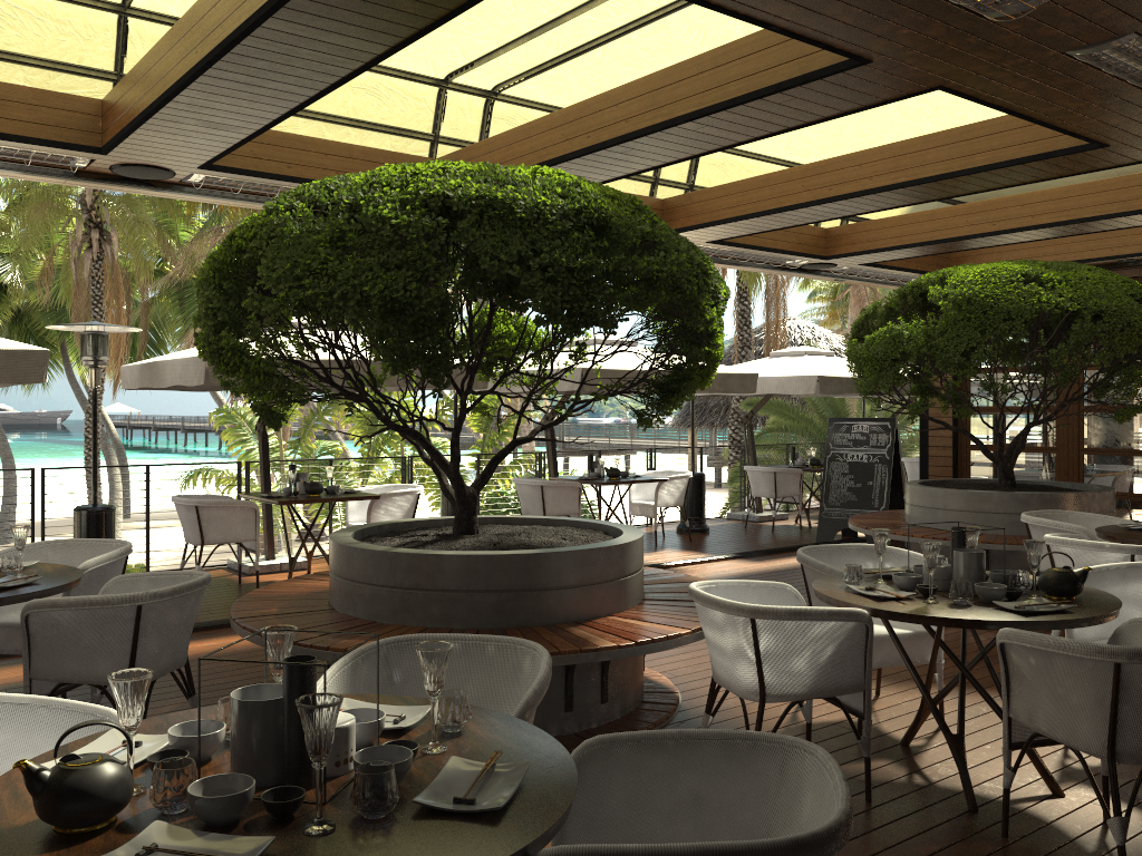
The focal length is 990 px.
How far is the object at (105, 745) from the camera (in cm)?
205.9
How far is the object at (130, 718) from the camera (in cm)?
190.8
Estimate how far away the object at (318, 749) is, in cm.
174.0
